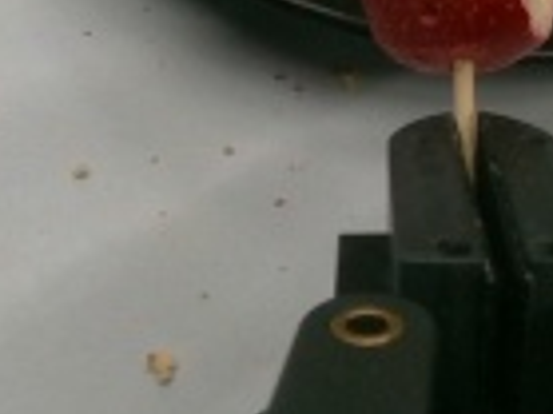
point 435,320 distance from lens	7.8 cm
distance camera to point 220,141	16.8 cm
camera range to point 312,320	7.4 cm
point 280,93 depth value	17.6 cm
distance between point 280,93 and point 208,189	2.8 cm
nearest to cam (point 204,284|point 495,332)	point 495,332
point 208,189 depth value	16.2 cm
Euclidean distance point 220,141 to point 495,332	9.6 cm
